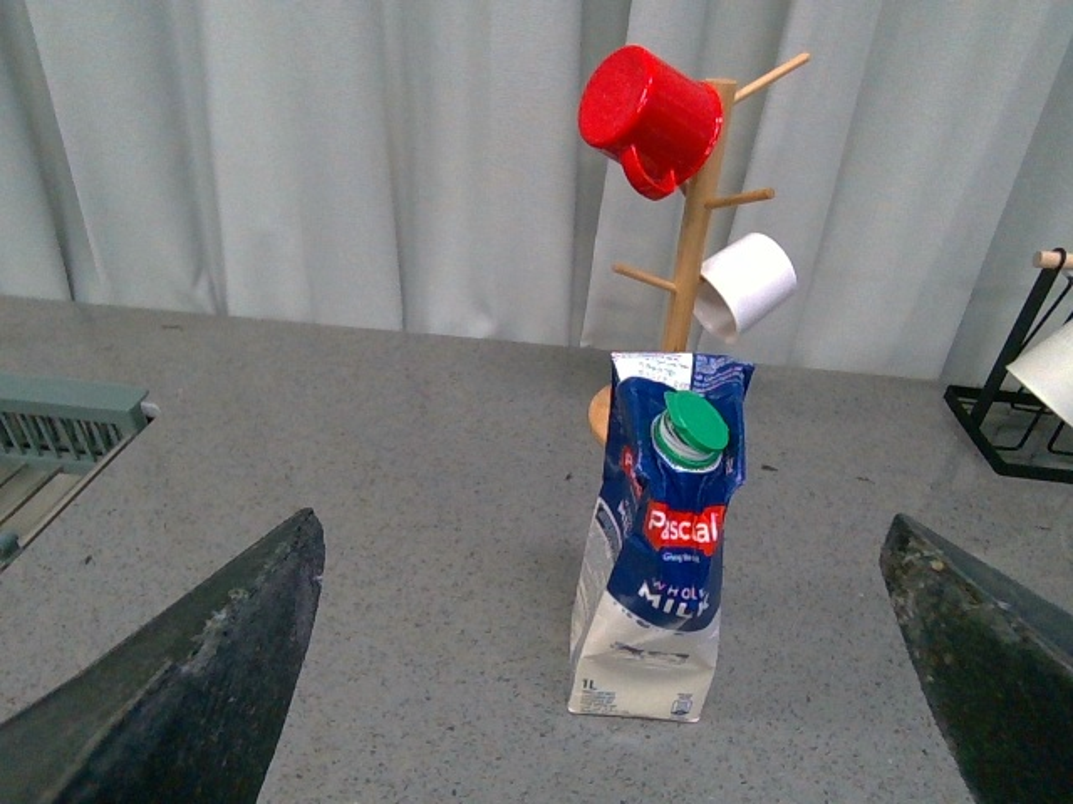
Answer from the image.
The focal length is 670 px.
### What's the cup near x=654, y=118's width?
[a] 3.0 centimeters
[b] 9.1 centimeters
[c] 15.9 centimeters
[d] 5.2 centimeters
[b] 9.1 centimeters

